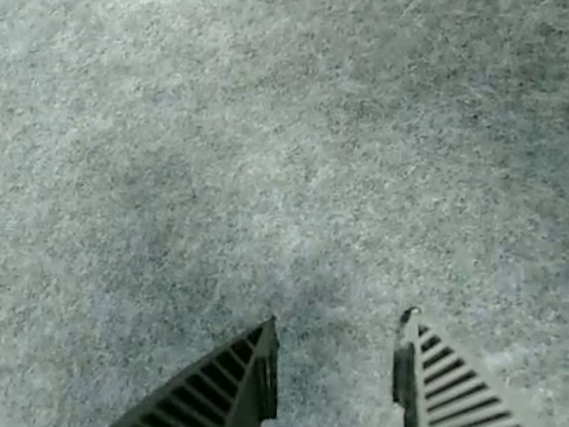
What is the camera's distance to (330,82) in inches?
8.30

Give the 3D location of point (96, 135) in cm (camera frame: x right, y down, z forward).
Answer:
(-7.3, -3.0, 24.2)

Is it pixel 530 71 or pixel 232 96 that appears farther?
pixel 232 96

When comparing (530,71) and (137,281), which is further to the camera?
(137,281)

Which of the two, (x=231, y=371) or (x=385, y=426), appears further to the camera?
(x=385, y=426)

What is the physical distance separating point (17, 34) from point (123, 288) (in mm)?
143

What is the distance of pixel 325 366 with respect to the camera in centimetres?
17.4

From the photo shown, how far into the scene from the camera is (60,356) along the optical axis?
0.684ft

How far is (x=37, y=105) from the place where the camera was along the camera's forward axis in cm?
26.0

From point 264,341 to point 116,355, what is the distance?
9.2 centimetres

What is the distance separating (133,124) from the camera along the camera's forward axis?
237mm

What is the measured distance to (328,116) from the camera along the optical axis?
8.12 inches

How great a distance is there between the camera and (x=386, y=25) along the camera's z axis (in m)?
0.212

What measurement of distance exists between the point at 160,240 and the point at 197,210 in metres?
0.016

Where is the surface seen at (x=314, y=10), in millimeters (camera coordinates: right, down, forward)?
(11, -73, 226)

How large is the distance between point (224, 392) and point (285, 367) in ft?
0.233

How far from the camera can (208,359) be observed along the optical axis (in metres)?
0.118

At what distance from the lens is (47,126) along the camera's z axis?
9.97 inches

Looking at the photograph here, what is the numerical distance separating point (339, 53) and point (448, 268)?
0.086 metres

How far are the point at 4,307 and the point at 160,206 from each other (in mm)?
69

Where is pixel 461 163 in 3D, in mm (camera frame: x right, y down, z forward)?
(53, -15, 183)

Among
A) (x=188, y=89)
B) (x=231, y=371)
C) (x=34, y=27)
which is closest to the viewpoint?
(x=231, y=371)

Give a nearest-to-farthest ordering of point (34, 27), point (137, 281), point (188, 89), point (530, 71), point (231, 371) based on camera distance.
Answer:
point (231, 371), point (530, 71), point (137, 281), point (188, 89), point (34, 27)
